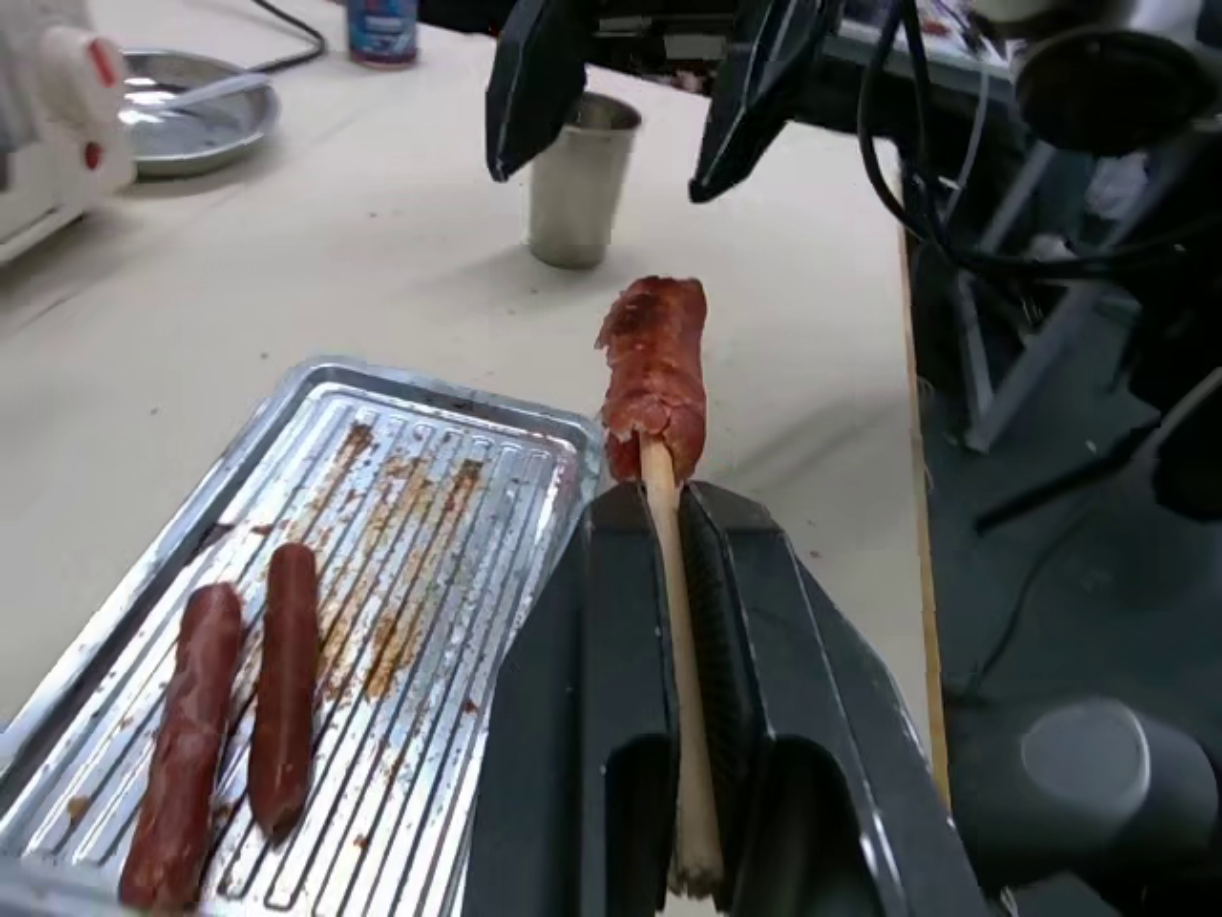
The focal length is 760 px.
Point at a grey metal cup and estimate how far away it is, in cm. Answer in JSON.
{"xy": [579, 170], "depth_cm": 40.3}
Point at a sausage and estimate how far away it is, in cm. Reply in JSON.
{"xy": [167, 854], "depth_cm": 18.6}
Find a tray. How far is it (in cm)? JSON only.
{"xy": [434, 495], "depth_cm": 30.0}
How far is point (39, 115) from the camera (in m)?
0.319
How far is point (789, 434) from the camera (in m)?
0.371
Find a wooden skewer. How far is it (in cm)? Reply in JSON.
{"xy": [697, 841], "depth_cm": 6.4}
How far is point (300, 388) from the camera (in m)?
0.327
